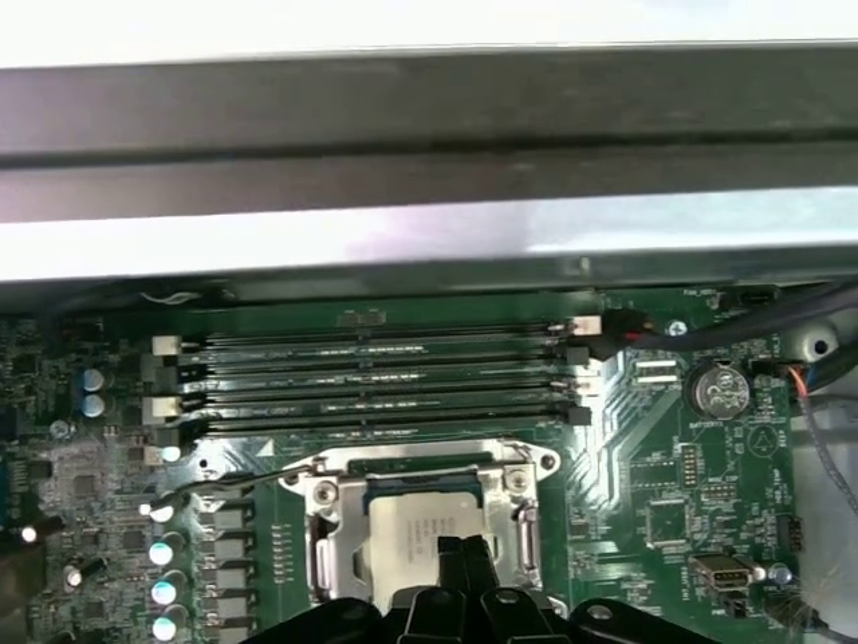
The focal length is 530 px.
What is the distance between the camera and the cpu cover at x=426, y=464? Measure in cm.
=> 19.3 centimetres
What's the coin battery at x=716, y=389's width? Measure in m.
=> 0.023 metres
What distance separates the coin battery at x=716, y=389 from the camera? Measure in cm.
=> 19.5 centimetres
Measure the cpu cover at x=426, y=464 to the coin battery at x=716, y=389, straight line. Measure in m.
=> 0.110 metres
